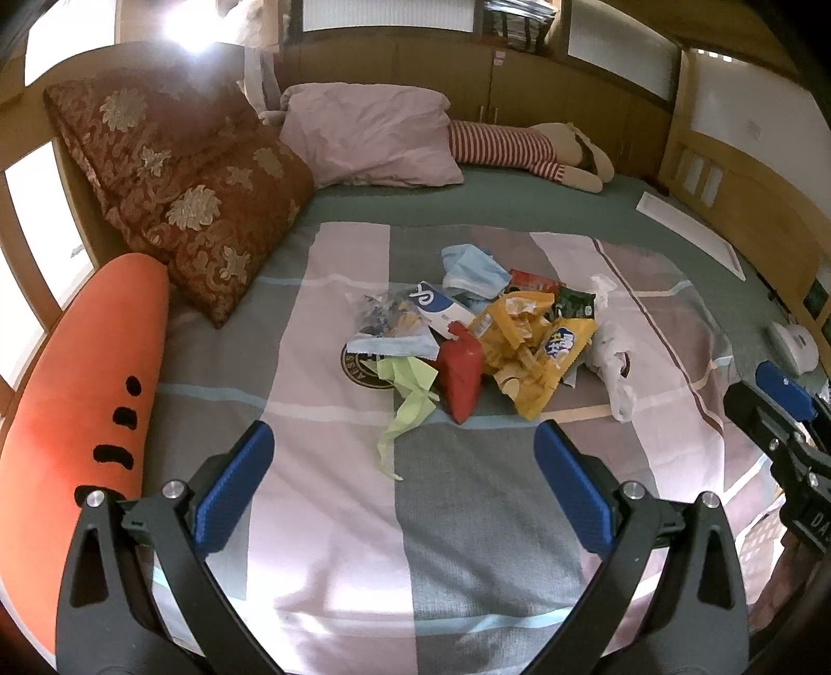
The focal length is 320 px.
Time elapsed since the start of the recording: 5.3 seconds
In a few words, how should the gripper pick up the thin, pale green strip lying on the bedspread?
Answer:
Pinch it gently to avoid tearing.
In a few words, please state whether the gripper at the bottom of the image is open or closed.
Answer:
The gripper is open.
The brown floral pillow at <198, 207> or the pink pillow at <369, 134>, which one's closer?
Answer:
Looks like the brown floral pillow.
Compare the white plastic bag at <613, 363> with the striped plush toy at <525, 150>: which one is closer to the camera?
Answer:
The white plastic bag is in front.
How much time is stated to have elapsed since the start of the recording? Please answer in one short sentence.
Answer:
The stated elapsed time is 5.3 seconds.
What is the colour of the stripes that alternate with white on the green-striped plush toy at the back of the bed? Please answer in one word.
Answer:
Red
